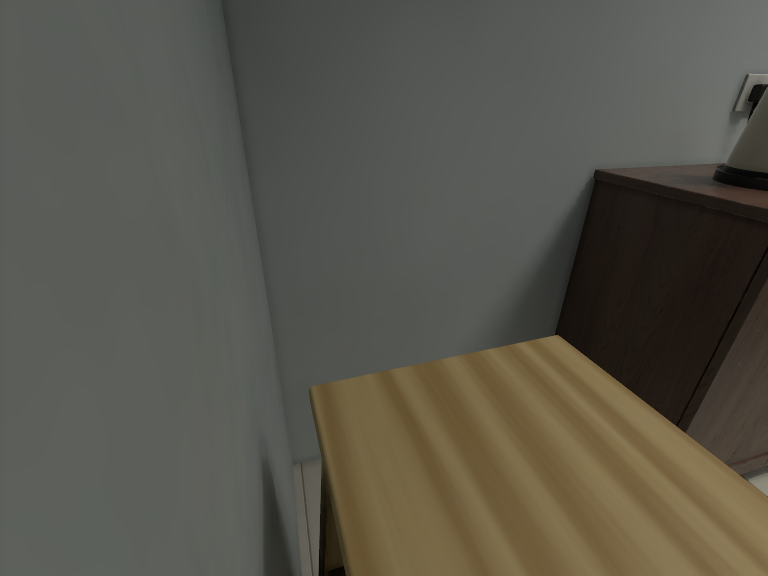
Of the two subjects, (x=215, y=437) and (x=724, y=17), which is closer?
(x=215, y=437)

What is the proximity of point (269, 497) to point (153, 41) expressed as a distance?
1.326ft

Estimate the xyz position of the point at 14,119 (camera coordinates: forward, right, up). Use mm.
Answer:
(68, -67, 31)

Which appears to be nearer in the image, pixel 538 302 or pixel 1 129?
pixel 1 129

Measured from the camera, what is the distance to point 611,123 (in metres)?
0.879

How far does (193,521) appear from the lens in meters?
0.140

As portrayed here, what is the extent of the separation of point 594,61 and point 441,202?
17.15 inches

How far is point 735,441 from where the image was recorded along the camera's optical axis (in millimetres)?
904

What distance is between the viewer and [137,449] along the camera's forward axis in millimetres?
101

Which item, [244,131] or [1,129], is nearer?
[1,129]

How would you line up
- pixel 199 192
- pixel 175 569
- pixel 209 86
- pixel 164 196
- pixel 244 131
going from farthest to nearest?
pixel 244 131, pixel 209 86, pixel 199 192, pixel 164 196, pixel 175 569

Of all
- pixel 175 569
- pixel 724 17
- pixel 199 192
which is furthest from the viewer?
pixel 724 17

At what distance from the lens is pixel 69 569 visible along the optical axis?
0.222ft

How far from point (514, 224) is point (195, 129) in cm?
82.2

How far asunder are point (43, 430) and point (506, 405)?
0.339m

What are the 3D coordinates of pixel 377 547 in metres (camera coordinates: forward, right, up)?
(0.236, -0.004, -0.164)

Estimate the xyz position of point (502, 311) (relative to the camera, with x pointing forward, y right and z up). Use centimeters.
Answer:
(104.8, 33.2, -6.6)

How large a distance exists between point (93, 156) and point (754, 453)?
4.706 ft

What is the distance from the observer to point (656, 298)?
817 mm

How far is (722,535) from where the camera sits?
0.244m

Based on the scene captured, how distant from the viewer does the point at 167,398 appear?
0.423 feet

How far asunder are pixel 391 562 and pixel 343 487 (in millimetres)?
60

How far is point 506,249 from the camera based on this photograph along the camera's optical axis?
3.139 ft
